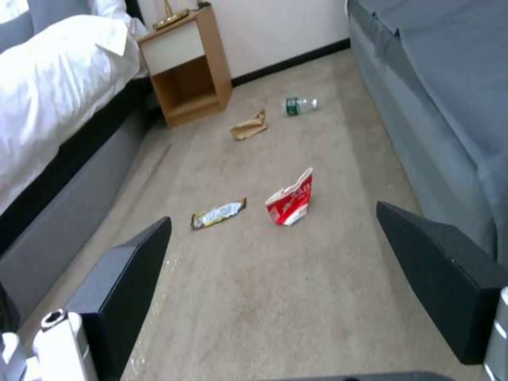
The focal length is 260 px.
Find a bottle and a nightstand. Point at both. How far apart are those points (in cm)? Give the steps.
Bottle: at (295, 106), depth ≈ 124.1 cm
Nightstand: at (184, 57), depth ≈ 149.5 cm
Offset across the image ≈ 65.7 cm
Depth offset = 149.5 − 124.1 = 25.4 cm
Total distance = √(offset across the image² + depth offset²) = √(65.7² + 25.4²) = 70.4 cm
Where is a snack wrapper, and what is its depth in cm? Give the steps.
Pixel: (288, 205)
Opposite edges: (287, 188), (306, 213)
Span in the image = √((306 − 287)² + (213 − 188)²) = 31 px
True span ≈ 8.9 cm
Depth = focal length × true span ÷ span in the image = 260 × 8.9 ÷ 31 = 74.6 cm
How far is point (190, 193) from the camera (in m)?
1.092
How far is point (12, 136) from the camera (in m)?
0.829
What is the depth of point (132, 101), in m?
1.530
